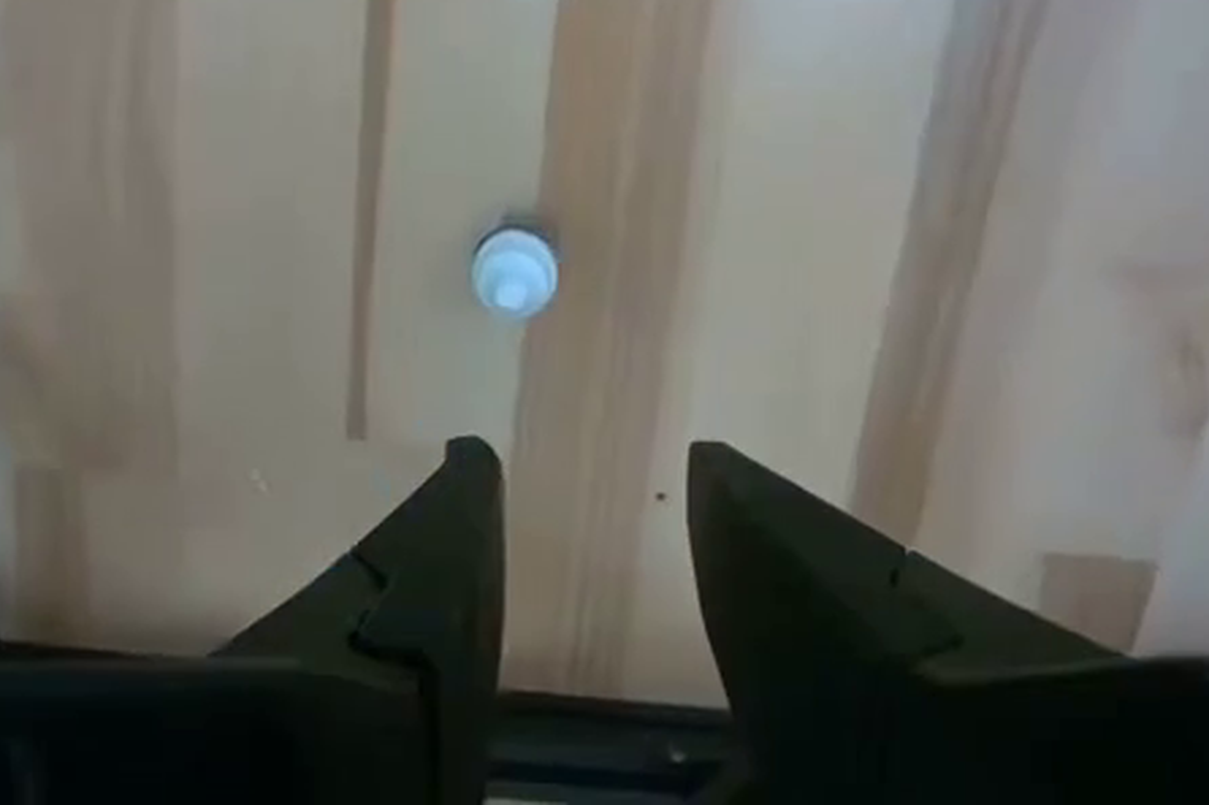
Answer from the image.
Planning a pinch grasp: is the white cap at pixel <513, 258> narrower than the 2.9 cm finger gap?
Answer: Yes.
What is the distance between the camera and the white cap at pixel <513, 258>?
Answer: Roughly 18 cm from the viewpoint.
